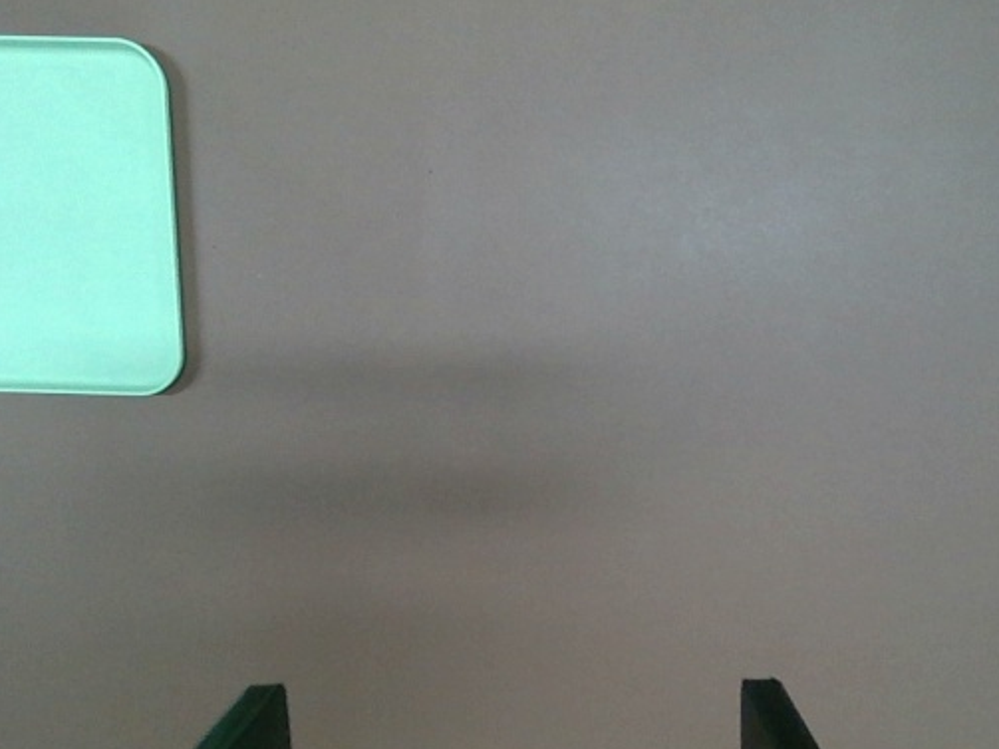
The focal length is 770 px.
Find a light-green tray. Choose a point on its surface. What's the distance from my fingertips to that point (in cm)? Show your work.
Where the fingertips would meet: at (516, 692), depth ≈ 16.4 cm
Light-green tray: at (52, 225), depth ≈ 59.1 cm
Ahead = object depth − fingertip depth = 59.1 − 16.4 = 42.7 cm
Right of the fingertips ≈ -38.8 cm
Down from the fingertips ≈ -20.5 cm
Distance = √(ahead² + right² + down²) = √(42.7² + (-38.8)² + (-20.5)²) = 61.2 cm
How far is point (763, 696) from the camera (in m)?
0.14
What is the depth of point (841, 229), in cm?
57.5
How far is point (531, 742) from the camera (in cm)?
65.9
